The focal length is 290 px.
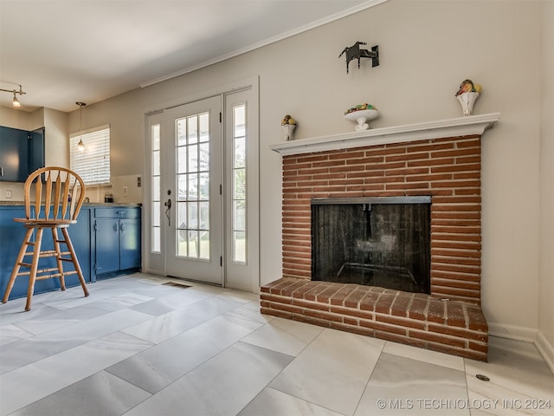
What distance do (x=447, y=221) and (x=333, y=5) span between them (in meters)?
1.87

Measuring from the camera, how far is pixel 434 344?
66.6 inches

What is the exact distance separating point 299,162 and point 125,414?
2.04 meters

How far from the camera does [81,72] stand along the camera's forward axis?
137 inches

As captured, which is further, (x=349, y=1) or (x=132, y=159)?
(x=132, y=159)

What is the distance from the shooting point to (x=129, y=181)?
4.02 m

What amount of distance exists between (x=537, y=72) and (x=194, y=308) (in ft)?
9.53

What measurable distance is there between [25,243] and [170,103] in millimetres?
2056

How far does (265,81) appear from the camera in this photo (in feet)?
9.32

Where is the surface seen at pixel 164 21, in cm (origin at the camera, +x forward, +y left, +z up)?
(253, 97, 161)

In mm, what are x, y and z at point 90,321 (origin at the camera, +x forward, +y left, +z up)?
(2139, 1358, -823)

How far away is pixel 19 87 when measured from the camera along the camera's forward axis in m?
3.88

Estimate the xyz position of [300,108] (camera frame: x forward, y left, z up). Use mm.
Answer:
(2643, -214, 892)

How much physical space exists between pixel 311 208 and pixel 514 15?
1.86 m

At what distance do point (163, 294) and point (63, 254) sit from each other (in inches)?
39.1

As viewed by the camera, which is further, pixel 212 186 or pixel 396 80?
pixel 212 186

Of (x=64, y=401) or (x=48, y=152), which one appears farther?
(x=48, y=152)

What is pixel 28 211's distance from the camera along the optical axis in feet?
8.02

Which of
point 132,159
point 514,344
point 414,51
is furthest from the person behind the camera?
point 132,159

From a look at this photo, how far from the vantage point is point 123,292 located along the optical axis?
2.89 m

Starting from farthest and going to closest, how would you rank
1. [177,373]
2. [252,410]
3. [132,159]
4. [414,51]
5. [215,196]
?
[132,159] > [215,196] > [414,51] > [177,373] > [252,410]

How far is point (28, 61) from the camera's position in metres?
3.25

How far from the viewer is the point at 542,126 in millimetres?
1771
